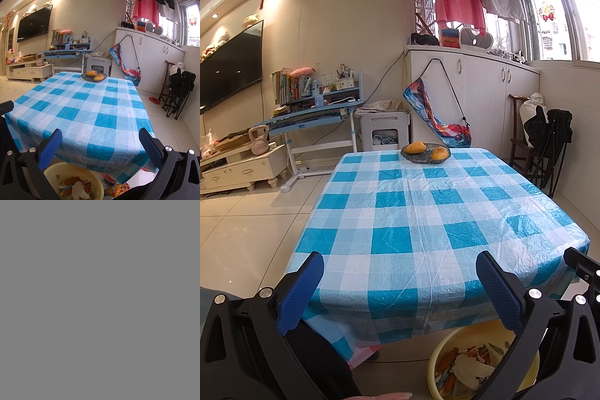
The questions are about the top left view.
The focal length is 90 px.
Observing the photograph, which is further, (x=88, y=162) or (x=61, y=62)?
(x=61, y=62)

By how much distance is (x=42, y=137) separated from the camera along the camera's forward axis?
188 millimetres

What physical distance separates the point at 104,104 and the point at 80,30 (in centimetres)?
164.6

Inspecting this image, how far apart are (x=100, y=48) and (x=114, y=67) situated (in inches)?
18.21

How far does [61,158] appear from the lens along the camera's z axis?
23.2cm

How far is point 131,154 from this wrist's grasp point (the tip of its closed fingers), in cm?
10.9

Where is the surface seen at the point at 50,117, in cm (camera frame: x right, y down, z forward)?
(-13.6, 4.8, 23.3)

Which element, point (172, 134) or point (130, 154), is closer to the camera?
point (130, 154)

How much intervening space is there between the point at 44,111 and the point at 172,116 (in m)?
1.489

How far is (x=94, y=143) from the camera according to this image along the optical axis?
181 millimetres

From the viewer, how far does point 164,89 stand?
1.300 m

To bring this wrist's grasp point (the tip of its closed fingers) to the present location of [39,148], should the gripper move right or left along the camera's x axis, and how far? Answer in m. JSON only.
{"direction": "left", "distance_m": 0.059}

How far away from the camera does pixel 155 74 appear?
1277 millimetres

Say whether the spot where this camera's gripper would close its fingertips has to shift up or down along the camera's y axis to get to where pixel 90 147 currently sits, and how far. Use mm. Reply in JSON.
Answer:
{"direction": "down", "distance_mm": 55}

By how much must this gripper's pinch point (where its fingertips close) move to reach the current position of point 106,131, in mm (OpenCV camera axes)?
(14, 33, 87)

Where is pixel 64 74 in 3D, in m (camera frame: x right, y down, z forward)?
(-0.233, -0.175, 0.588)

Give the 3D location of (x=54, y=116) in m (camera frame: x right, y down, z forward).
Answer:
(-0.128, 0.045, 0.240)

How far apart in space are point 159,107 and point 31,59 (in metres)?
2.458

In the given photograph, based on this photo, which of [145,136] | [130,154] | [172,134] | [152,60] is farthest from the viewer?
[152,60]

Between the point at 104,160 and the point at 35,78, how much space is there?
2.065 meters

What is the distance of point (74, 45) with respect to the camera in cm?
141.8

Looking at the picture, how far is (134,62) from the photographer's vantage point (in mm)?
1254

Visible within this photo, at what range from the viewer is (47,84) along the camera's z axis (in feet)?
1.409

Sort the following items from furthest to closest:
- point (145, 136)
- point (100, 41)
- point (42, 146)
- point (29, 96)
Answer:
point (100, 41)
point (29, 96)
point (145, 136)
point (42, 146)

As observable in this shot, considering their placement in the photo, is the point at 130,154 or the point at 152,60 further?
the point at 152,60

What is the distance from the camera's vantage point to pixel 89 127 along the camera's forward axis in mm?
223

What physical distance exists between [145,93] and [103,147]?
1.517 metres
